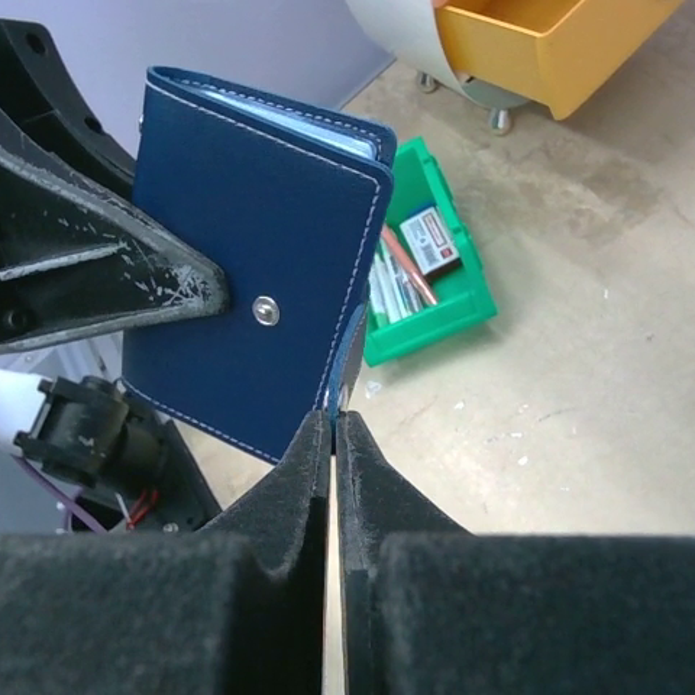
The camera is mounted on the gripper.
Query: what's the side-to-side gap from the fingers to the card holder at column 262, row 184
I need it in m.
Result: 0.019 metres left or so.
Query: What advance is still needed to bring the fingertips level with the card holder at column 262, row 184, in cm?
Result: Still 5.6 centimetres.
